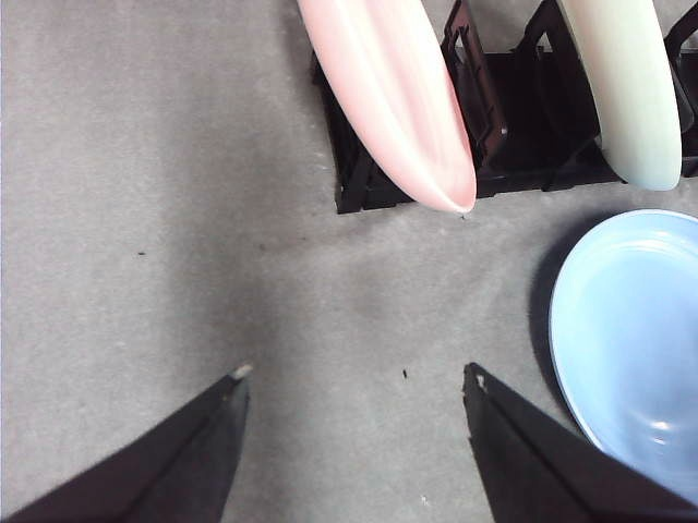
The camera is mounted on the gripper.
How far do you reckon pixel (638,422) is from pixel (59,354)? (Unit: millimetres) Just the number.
363

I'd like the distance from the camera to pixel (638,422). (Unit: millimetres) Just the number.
331

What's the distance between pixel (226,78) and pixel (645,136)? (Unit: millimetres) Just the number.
274

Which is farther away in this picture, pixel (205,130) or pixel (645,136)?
pixel (205,130)

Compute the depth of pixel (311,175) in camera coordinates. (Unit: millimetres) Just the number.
348

